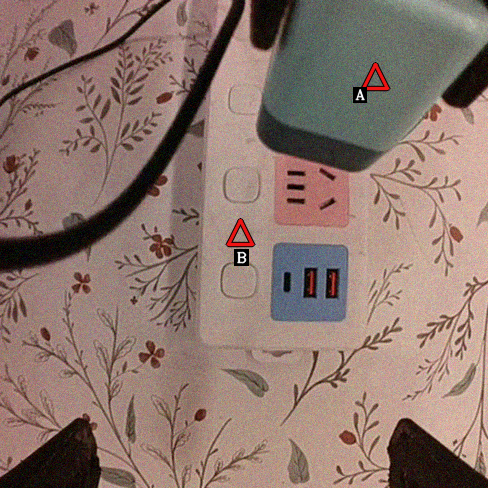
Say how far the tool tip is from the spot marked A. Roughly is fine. 9 cm
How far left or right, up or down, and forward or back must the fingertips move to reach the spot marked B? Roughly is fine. 0 cm to the left, 3 cm up and 9 cm forward
